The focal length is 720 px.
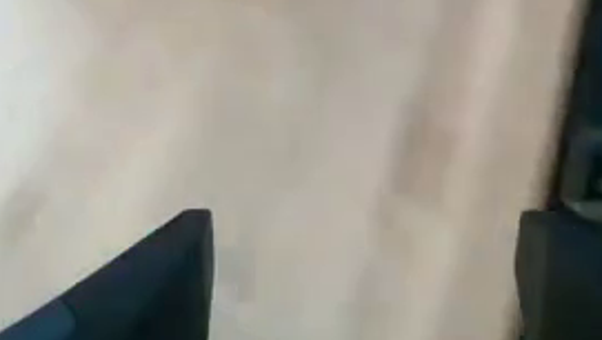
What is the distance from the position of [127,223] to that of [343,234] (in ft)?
0.312

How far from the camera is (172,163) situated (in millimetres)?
279

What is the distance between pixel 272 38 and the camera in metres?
0.311

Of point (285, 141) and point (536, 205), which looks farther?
point (536, 205)

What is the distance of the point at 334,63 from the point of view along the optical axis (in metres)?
0.326

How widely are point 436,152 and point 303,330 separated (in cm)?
11.1

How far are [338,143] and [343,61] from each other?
3.9cm

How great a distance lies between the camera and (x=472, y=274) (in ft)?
1.140

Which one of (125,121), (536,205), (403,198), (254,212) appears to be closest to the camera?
(125,121)

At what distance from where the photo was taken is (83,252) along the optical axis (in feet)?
0.843

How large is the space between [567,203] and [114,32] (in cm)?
23.9

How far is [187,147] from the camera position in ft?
0.931

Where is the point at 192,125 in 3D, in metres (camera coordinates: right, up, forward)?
(-0.044, 0.018, 0.286)

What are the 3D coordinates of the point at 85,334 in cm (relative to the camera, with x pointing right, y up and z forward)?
(-2.0, -1.5, 6.7)

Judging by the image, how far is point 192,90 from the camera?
0.947 feet

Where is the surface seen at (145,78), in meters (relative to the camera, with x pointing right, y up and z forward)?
(-0.061, 0.036, 0.279)

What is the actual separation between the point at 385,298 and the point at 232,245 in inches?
3.01

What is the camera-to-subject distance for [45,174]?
0.254 meters

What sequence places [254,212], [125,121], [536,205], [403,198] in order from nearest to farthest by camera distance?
[125,121] < [254,212] < [403,198] < [536,205]

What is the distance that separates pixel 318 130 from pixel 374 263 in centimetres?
6.3

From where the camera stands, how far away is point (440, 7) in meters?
0.367

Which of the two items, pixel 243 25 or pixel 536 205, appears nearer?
pixel 243 25
